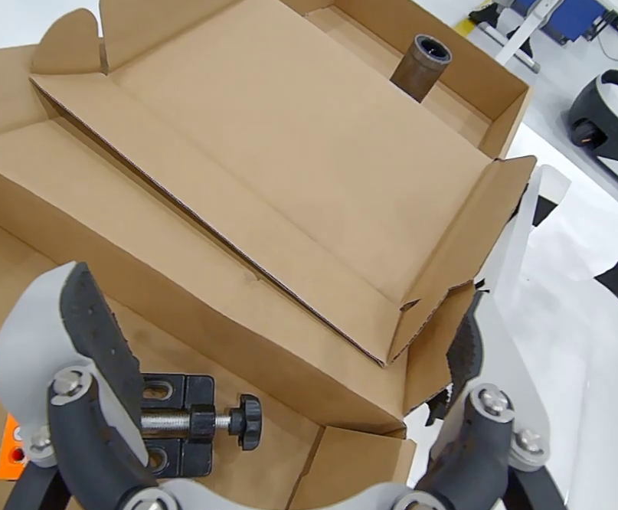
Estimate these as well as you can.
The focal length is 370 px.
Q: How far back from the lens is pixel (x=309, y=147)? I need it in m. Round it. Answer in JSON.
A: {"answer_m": 0.32}
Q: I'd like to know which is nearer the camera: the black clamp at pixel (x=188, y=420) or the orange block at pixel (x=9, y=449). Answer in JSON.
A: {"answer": "orange block"}
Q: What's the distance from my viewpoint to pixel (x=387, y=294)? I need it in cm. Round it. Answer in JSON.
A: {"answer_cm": 28}
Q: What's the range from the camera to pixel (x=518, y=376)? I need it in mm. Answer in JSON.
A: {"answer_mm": 95}
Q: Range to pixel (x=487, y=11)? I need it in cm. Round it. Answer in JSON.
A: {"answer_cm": 256}
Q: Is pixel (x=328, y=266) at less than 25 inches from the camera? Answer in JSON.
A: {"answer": true}
